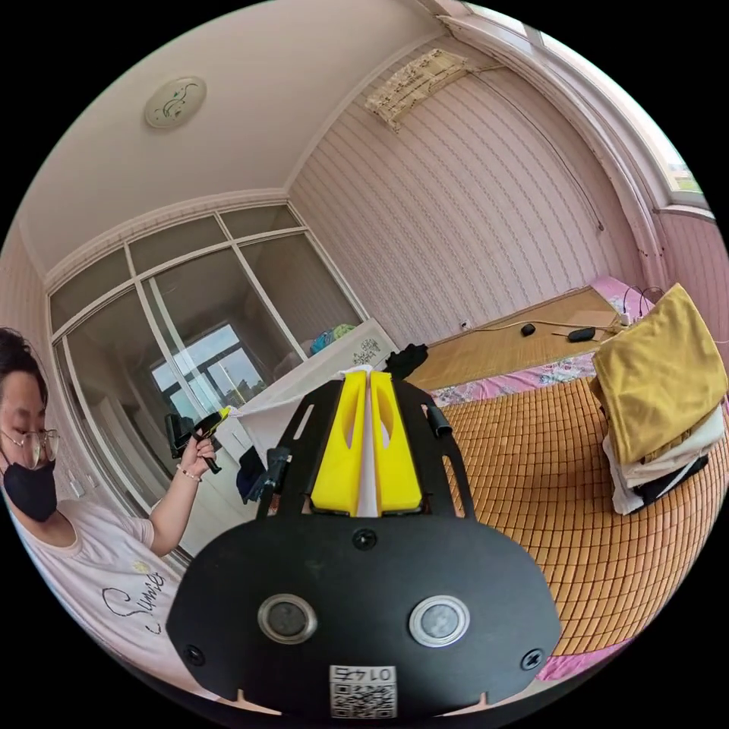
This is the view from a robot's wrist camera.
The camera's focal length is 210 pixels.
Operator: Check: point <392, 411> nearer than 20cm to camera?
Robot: yes
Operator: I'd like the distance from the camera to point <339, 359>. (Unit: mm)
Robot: 1913mm
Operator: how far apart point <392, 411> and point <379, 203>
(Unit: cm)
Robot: 198.8cm
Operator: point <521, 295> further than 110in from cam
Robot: no
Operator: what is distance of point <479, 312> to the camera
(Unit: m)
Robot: 1.559m
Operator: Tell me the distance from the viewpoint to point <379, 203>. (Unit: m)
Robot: 1.463m
